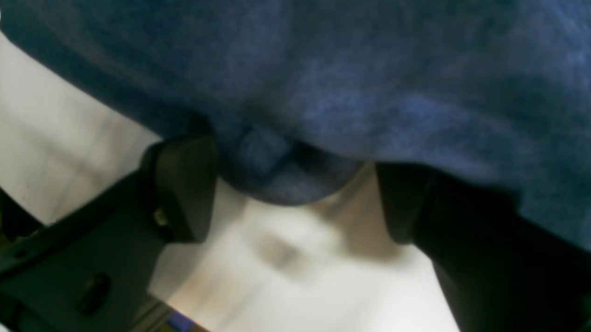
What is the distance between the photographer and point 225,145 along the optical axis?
103mm

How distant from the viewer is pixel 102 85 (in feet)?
0.37

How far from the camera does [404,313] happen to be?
0.402 ft

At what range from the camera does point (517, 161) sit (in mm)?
70

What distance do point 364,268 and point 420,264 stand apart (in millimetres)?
25

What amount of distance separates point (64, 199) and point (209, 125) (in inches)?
5.46

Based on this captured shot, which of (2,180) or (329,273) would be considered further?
(2,180)

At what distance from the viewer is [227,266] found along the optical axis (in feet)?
0.47

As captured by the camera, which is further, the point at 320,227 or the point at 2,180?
the point at 2,180

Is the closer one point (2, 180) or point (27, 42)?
point (27, 42)

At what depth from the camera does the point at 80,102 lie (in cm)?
14.5

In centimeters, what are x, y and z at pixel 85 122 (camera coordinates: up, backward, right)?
(2.5, -14.7, -12.1)

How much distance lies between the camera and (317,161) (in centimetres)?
9.4

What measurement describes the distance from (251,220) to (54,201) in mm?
143

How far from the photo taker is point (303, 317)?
13.7 cm

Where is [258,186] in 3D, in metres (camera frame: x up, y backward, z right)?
(-0.008, -0.100, -0.014)

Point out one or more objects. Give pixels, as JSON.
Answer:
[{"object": "T-shirt", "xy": [323, 92]}]
